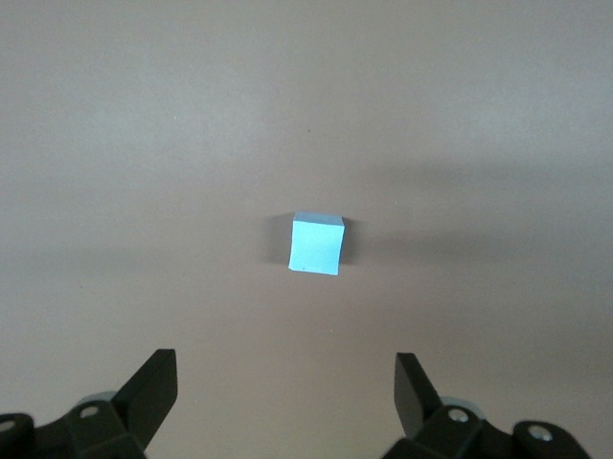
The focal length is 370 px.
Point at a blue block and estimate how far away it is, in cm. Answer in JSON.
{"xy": [318, 233], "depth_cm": 42.7}
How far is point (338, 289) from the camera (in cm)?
50.6
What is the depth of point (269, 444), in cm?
56.8
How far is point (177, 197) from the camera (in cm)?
48.2
